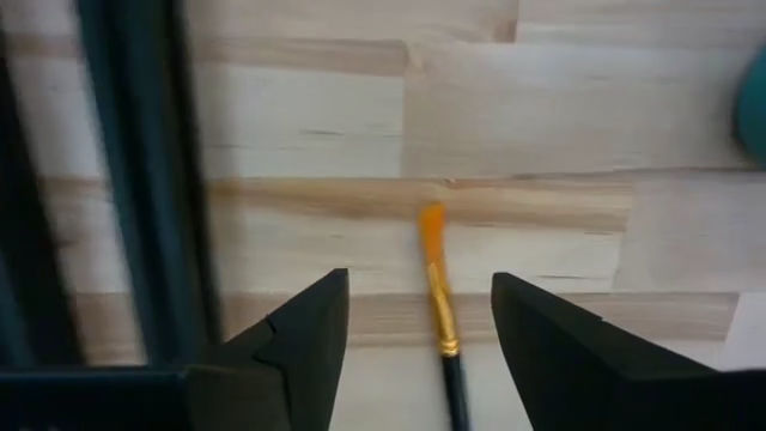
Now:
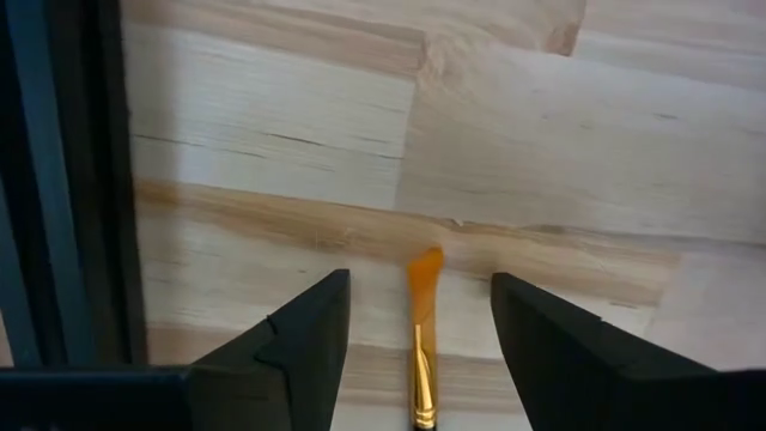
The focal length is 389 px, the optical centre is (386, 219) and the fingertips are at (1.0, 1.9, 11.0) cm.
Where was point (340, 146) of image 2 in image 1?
[356, 133]
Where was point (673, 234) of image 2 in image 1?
[624, 168]
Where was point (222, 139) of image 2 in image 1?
[268, 140]
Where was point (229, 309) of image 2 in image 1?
[283, 276]
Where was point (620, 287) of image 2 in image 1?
[591, 218]
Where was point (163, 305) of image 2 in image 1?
[232, 279]
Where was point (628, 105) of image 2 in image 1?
[566, 73]
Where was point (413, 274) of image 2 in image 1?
[423, 228]
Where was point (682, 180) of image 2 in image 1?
[621, 125]
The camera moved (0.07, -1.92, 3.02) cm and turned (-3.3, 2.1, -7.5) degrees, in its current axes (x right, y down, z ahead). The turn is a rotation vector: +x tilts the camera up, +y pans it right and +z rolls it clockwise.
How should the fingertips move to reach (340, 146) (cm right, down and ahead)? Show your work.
Match in image 1: (356, 133)
Lens distortion: small
Corrected for the turn = (356, 133) rotated by (3.3, -2.1, 7.5) degrees = (354, 105)
Shift in y = 105 − 146 = -41 px
Pixels from centre = 105 − 219 = -114 px
Depth = (focal length × move down − pixels from centre × move ahead) ÷ shift = (389 × (-1.92) − (-114) × 3.02) ÷ (-41) = (-746.88 − (-344.28)) ÷ (-41) = -402.6 ÷ (-41) = 9.8 cm
Right of the camera = (x − centre x) × depth ÷ focal length = (340 − 386) × 9.8 ÷ 389 = -1.2 cm
Down from the camera = (y − centre y) × depth ÷ focal length = (146 − 219) × 9.8 ÷ 389 = -1.8 cm
From the fingertips = (right, down, depth) − fingertips = (-1.2, -1.8, 9.8) − (1.0, 1.9, 11.0) = (-2.2, -3.7, -1.2) cm
Would closing now pinch that exact spot? no
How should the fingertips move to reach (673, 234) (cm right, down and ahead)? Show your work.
Match in image 1: (624, 168)
Lens distortion: small
Corrected for the turn = (624, 168) rotated by (3.3, -2.1, 7.5) degrees = (612, 177)
Shift in x = 612 − 673 = -61 px
Pixels from centre = 612 − 386 = 226 px
Depth = (focal length × move right − pixels from centre × move ahead) ÷ shift = (389 × 0.07 − 226 × 3.02) ÷ (-61) = (27.23 − 682.52) ÷ (-61) = -655.29 ÷ (-61) = 10.7 cm
Right of the camera = (x − centre x) × depth ÷ focal length = (673 − 386) × 10.7 ÷ 389 = 7.9 cm
Down from the camera = (y − centre y) × depth ÷ focal length = (234 − 219) × 10.7 ÷ 389 = 0.4 cm
From the fingertips = (right, down, depth) − fingertips = (7.9, 0.4, 10.7) − (1.0, 1.9, 11.0) = (6.9, -1.5, -0.3) cm
Would closing now pinch that exact spot? no
